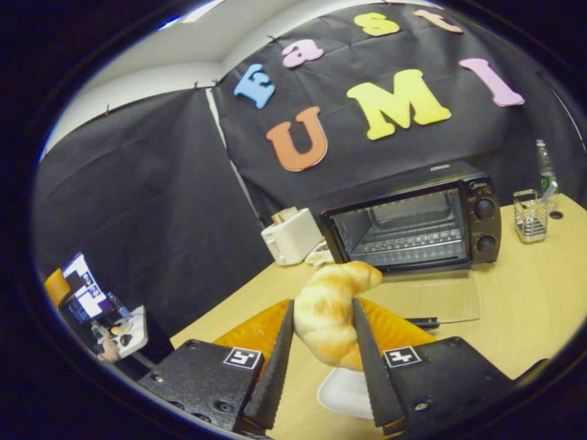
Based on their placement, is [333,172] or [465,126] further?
[333,172]

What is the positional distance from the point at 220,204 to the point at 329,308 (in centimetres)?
102.1

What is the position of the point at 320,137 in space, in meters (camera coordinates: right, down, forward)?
(0.108, -0.412, 0.786)

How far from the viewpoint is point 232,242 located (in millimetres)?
1064

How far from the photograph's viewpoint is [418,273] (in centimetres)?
33.4

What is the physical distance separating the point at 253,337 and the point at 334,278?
7.6cm

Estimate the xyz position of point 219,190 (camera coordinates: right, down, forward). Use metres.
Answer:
(-0.408, -0.179, 1.020)

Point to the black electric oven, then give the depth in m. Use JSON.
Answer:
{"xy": [418, 223], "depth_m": 0.467}

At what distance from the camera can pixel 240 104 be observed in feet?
3.043

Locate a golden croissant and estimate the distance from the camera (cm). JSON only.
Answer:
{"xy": [329, 311], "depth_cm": 11.0}

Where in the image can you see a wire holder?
(531, 215)

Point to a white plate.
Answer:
(345, 391)

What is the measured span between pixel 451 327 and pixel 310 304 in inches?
9.87

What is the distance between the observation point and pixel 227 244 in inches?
41.59

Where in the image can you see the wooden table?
(540, 287)

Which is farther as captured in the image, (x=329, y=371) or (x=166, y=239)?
(x=166, y=239)

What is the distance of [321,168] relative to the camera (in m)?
0.833

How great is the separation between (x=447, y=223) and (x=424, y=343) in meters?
0.459

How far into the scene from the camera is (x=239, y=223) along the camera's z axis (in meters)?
1.079

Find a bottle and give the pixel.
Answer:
[545,165]

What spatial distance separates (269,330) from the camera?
0.313ft

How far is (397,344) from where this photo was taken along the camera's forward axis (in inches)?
2.58

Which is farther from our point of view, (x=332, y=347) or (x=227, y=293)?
(x=227, y=293)
